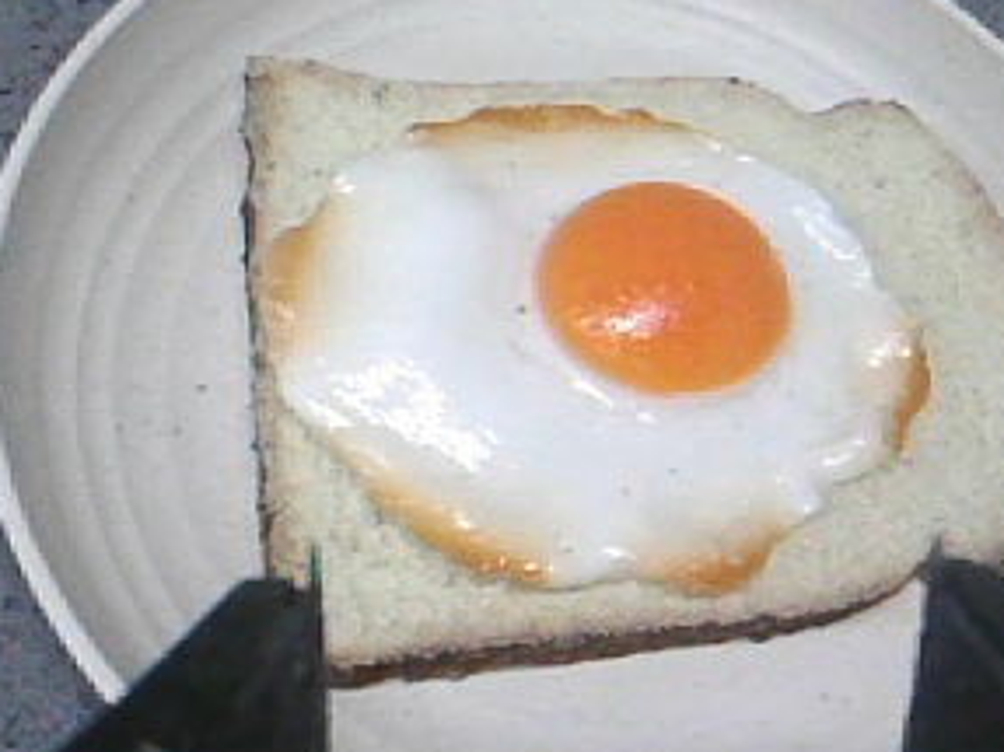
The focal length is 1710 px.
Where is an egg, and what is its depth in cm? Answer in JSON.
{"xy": [596, 348], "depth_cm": 27.0}
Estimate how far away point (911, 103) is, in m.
0.324
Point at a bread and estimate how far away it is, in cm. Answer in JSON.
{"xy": [411, 610], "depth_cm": 24.9}
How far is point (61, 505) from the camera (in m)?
0.248
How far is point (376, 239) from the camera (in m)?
0.270
